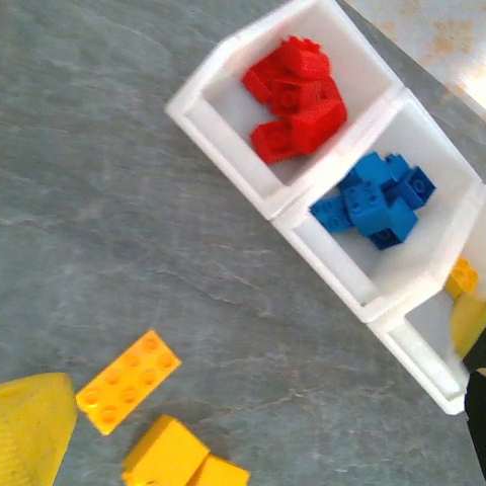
Would the containers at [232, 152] remain out ahead of the end effector after it moves 60cm forward? no
How far back from the lens is the flat yellow plate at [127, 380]? Measure in cm. Tell me briefly. 26cm from the camera.
Operator question: how far should I jog the arm left/right and up/down to center on the containers? Measure in cm. Tell me briefly. 3cm left and 0cm up, then it's aligned.
